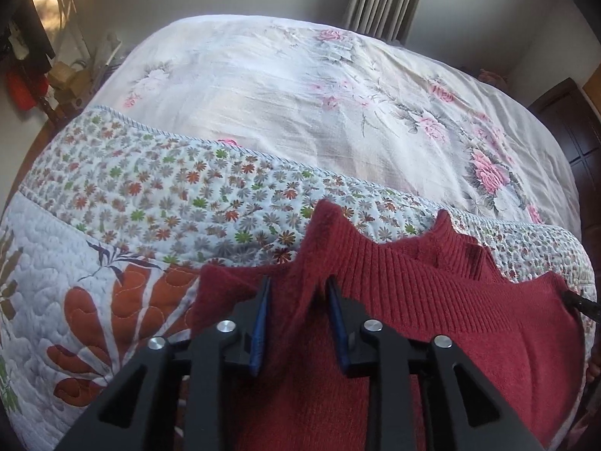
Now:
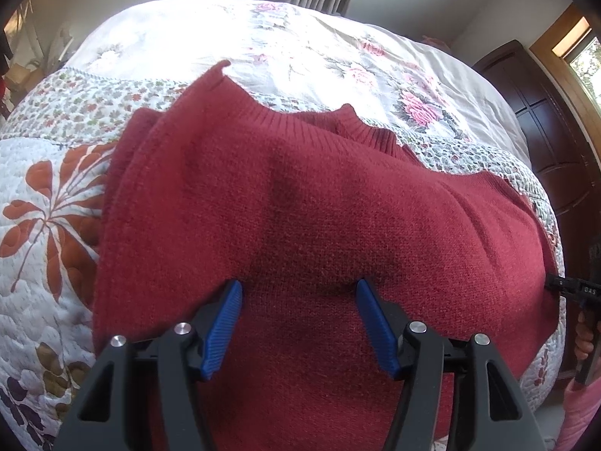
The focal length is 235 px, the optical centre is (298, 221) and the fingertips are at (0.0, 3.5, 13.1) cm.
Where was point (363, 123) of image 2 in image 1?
[457, 240]
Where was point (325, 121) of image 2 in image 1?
[428, 252]
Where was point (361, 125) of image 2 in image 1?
[456, 245]
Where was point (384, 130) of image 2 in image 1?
[477, 244]
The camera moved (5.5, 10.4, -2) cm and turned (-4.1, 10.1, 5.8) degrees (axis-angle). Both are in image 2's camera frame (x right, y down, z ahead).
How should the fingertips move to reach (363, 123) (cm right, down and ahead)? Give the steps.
Match in image 1: (457, 240)
Lens distortion: too large to triangulate
Depth by eye ≈ 25.9 cm
Right of the camera ≈ 7.9 cm
Down from the camera ≈ -11.8 cm
From the fingertips = (right, down, depth) - fingertips = (7.9, -11.8, 25.9) - (0.0, 3.5, 13.1) = (7.9, -15.3, 12.8) cm
Between the fingers? no
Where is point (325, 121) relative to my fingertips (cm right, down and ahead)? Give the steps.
Match in image 1: (428, 252)
Lens distortion: too large to triangulate
Depth by eye ≈ 22.0 cm
Right of the camera ≈ 2.8 cm
Down from the camera ≈ -10.0 cm
From the fingertips = (right, down, depth) - fingertips = (2.8, -10.0, 22.0) - (0.0, 3.5, 13.1) = (2.8, -13.5, 8.9) cm
Between the fingers? no
